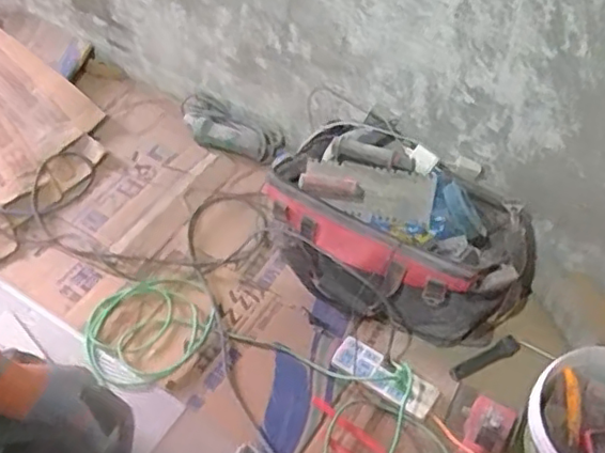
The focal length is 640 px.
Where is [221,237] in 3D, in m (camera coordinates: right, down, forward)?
(-0.194, 0.027, 1.543)

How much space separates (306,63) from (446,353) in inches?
27.74

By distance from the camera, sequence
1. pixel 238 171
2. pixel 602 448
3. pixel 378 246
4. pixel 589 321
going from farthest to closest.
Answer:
pixel 238 171
pixel 589 321
pixel 378 246
pixel 602 448

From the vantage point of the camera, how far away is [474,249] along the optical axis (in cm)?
123.6

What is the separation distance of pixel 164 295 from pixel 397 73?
71.5 centimetres

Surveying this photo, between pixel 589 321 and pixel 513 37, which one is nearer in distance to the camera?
pixel 513 37

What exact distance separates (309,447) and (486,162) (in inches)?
27.06

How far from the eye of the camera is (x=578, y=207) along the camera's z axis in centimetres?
130.6

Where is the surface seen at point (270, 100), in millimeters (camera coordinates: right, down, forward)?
(-79, -315, 1612)

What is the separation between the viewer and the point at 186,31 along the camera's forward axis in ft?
5.202

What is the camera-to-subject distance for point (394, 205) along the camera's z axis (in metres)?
1.293

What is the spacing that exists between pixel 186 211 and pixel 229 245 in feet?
0.458

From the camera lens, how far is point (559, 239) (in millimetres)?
1393

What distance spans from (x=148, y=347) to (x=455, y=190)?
748 millimetres

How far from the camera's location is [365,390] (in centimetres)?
131.4

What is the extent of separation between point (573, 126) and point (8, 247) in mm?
1268

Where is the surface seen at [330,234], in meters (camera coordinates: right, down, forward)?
(0.057, 0.016, 1.284)

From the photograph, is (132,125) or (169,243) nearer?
(169,243)

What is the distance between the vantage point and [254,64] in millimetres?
1545

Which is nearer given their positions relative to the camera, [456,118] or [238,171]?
[456,118]

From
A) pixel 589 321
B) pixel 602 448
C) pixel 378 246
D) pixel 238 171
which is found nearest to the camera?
pixel 602 448

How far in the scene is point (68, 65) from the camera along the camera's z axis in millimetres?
1893

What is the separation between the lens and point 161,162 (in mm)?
1664
